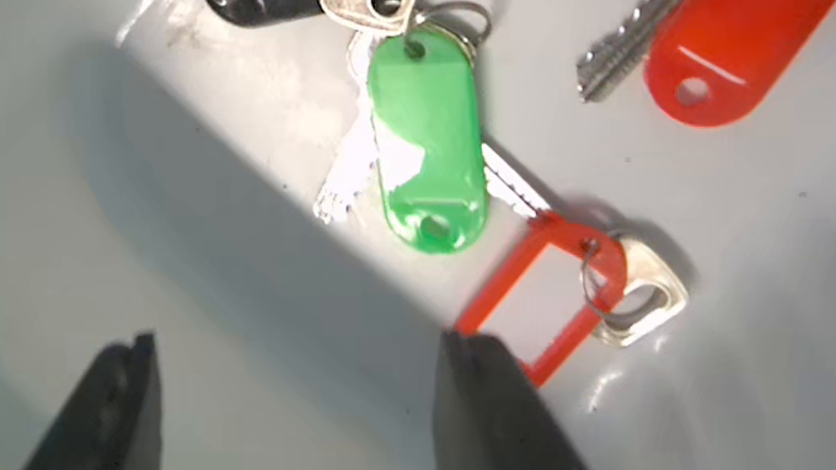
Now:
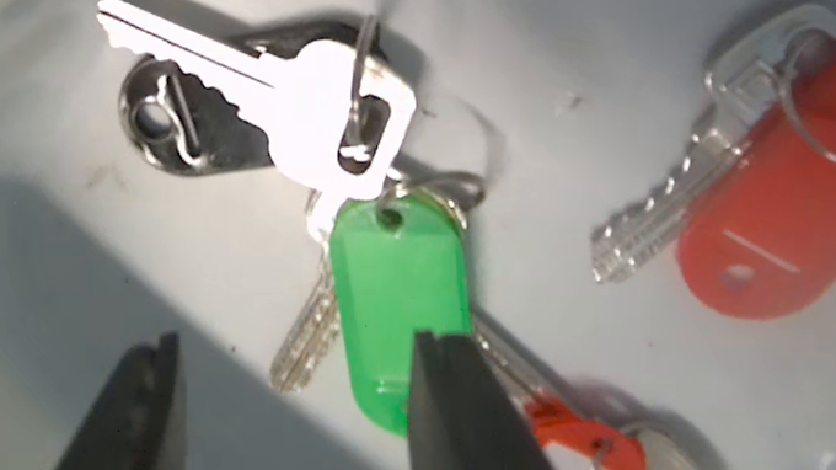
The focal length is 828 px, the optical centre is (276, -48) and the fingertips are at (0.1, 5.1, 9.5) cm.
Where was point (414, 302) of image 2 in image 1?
[435, 125]
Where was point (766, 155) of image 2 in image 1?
out of view
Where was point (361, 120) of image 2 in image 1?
out of view
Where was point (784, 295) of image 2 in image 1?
[732, 104]
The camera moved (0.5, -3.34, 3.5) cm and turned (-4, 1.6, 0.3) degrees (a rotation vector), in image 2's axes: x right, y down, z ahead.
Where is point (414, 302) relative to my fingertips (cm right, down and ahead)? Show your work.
Match in image 1: (435, 125)
Lens distortion: small
Without the rotation = (435, 125) rotated by (4, -1.6, -0.3) degrees = (410, 64)
Disparity in y = 64 - 302 = -238 px
Pixels from centre = 64 - (-48) = 112 px
Depth = (focal length · move down - pixels from centre · move ahead) / disparity = (828 · (-3.34) - 112 · 3.5) / (-238) = (-2765.52 - 392) / (-238) = -3157.52 / (-238) = 13.3 cm
Right of the camera ≈ 2.2 cm
Down from the camera ≈ 5.2 cm
Offset = (right, down, depth) - fingertips = (2.2, 5.2, 13.3) - (0.1, 5.1, 9.5) = (2.1, 0.1, 3.8) cm
Would the fingertips close on that exact spot? no
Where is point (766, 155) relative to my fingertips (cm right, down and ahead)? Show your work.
Match in image 1: out of view, so can't triangulate
Depth ≈ 11.9 cm
Right of the camera ≈ 7.1 cm
Down from the camera ≈ 2.7 cm
Offset = (right, down, depth) - fingertips = (7.1, 2.7, 11.9) - (0.1, 5.1, 9.5) = (7.0, -2.4, 2.4) cm
Would the fingertips close on that exact spot? no
